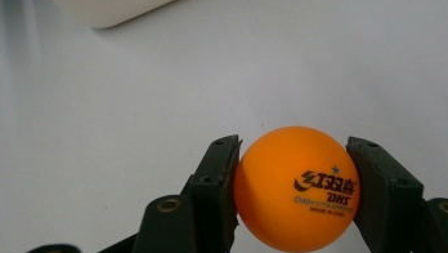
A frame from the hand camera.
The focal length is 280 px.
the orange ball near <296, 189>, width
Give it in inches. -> 1.2 in
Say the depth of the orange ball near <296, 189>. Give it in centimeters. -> 6.3 cm
